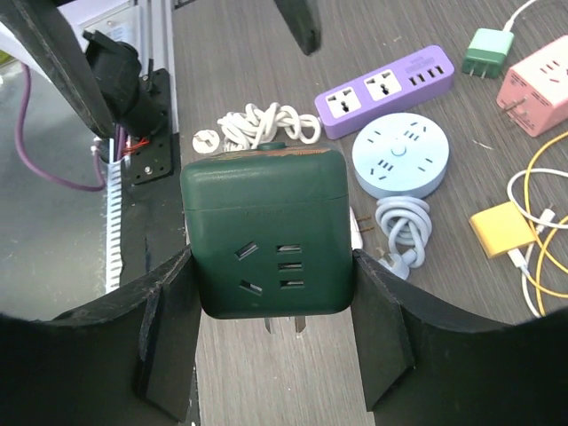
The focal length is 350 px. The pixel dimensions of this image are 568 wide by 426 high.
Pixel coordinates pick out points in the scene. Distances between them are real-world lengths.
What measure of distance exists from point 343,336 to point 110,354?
32.5 cm

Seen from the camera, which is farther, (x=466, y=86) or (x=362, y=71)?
(x=362, y=71)

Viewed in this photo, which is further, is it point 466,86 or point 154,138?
point 154,138

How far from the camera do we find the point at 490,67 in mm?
386

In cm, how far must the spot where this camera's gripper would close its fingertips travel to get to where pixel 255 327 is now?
26.9

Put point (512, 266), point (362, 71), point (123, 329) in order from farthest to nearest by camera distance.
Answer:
point (362, 71), point (512, 266), point (123, 329)

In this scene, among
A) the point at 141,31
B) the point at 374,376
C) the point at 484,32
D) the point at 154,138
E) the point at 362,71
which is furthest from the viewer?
the point at 141,31

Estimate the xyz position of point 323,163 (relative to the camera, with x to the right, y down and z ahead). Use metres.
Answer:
(0.012, -0.015, 0.110)

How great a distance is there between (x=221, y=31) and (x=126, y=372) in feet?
1.948

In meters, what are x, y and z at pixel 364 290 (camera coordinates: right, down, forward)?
(0.027, 0.027, 0.119)

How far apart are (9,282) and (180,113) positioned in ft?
1.213

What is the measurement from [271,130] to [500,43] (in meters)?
0.275

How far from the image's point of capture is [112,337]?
6.8cm

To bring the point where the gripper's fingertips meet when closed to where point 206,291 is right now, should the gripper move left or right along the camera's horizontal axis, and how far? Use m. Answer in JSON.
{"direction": "left", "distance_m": 0.025}

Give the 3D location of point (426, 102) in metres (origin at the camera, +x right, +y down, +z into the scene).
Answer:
(0.169, -0.132, 0.415)

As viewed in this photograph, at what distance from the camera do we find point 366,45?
46.7 centimetres

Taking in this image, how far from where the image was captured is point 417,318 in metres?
0.073

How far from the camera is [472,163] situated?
14.78 inches

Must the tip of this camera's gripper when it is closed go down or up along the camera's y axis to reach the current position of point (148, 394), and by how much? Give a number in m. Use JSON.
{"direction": "down", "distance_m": 0.027}

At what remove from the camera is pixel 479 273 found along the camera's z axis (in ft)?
1.117

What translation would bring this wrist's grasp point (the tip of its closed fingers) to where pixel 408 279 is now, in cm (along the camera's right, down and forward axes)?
(13.1, 5.1, 21.0)

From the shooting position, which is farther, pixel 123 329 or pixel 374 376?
pixel 374 376

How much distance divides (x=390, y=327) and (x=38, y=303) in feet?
1.867

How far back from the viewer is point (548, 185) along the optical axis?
1.135 feet

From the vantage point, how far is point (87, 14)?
26.31 inches

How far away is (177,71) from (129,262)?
1.033ft

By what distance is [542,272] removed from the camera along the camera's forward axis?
1.063 ft
